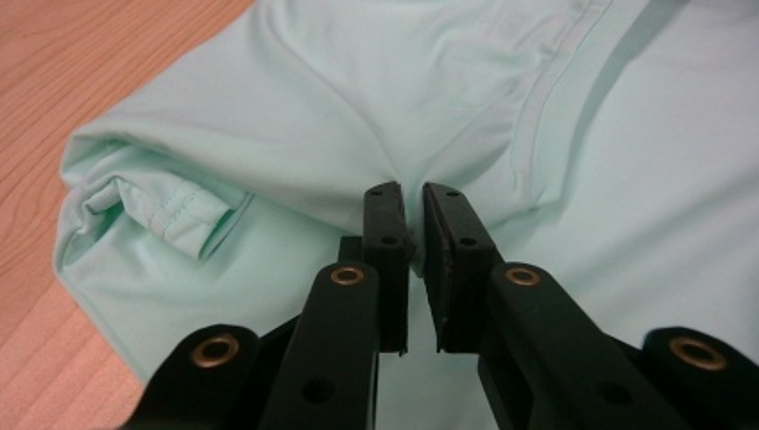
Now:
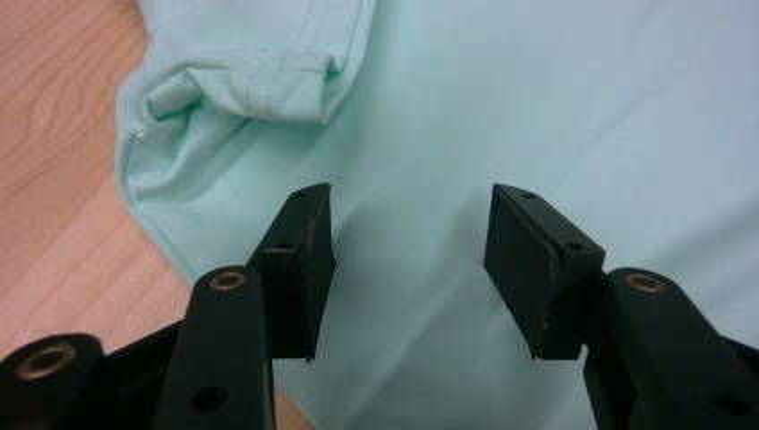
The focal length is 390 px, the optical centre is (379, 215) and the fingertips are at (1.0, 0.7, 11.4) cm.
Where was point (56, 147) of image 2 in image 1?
[14, 250]
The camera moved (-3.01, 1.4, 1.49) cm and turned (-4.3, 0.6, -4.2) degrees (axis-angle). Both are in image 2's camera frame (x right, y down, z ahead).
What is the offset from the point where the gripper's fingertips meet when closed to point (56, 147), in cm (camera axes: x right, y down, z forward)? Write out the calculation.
In image 1: (14, 250)
Lens distortion: small
Corrected for the turn = (14, 250) rotated by (4.3, -0.6, 4.2) degrees = (6, 194)
Disparity in x = 6 - 56 = -50 px
Pixels from centre = 6 - 379 = -373 px
Depth = (focal length × move right - pixels from centre × move ahead) / disparity = (390 × (-3.01) - (-373) × 1.49) / (-50) = (-1173.9 - (-555.77)) / (-50) = -618.13 / (-50) = 12.4 cm
Right of the camera = (x - centre x) × depth / focal length = (56 - 379) × 12.4 / 390 = -10.3 cm
Down from the camera = (y - centre y) × depth / focal length = (147 - 215) × 12.4 / 390 = -2.2 cm
From the fingertips = (right, down, depth) - fingertips = (-10.3, -2.2, 12.4) - (1.0, 0.7, 11.4) = (-11.3, -2.9, 1.0) cm
Between the fingers? no
